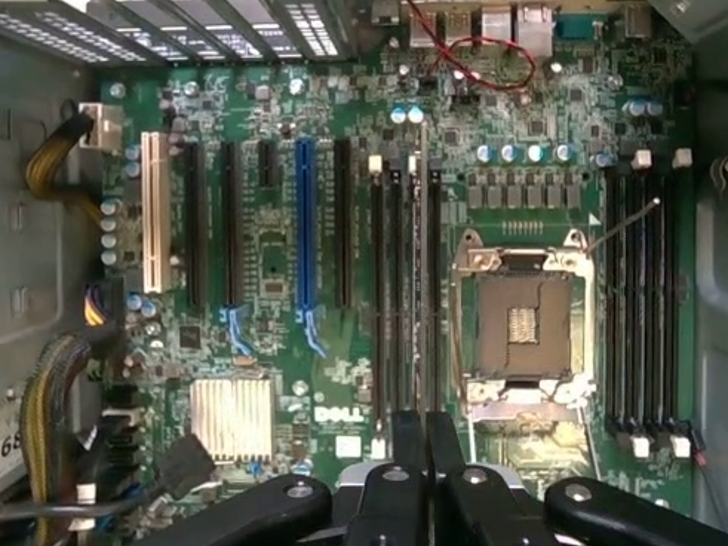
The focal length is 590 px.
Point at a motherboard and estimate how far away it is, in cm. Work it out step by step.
Pixel: (344, 245)
Opposite edges: (124, 283), (693, 260)
Span in pixels = √((693 − 124)² + (283 − 260)²) = 569 px
Actual span ≈ 31.1 cm
Distance from the camera = focal length × actual span ÷ span in pixels = 590 × 31.1 ÷ 569 = 32.2 cm
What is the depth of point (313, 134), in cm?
32.0
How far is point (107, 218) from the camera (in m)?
0.318
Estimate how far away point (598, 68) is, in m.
0.312
